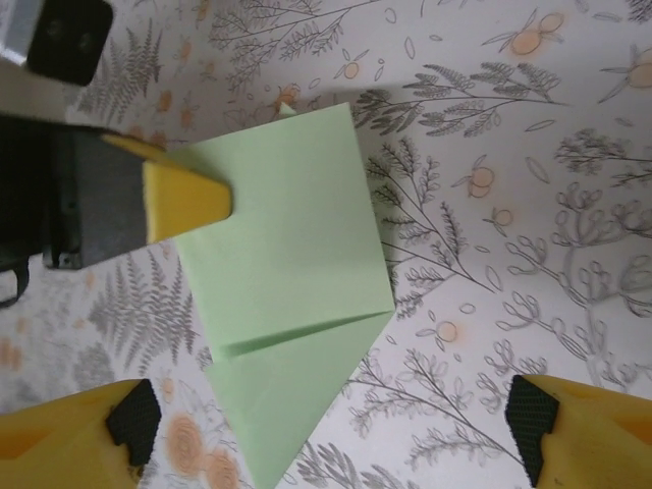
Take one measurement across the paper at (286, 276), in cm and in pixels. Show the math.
Actual span ≈ 14.2 cm
Opposite edges: (252, 129), (319, 417)
Span in the image = √((319 - 252)² + (417 - 129)²) = 296 px
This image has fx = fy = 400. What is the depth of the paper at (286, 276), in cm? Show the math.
Distance = focal length · actual span / span in the image = 400 · 14.2 / 296 = 19.2 cm
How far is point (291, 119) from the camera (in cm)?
18.1
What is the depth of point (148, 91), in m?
0.347
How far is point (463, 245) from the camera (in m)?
0.176
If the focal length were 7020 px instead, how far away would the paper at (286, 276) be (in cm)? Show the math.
Distance = focal length · actual span / span in the image = 7020 · 14.2 / 296 = 336.8 cm
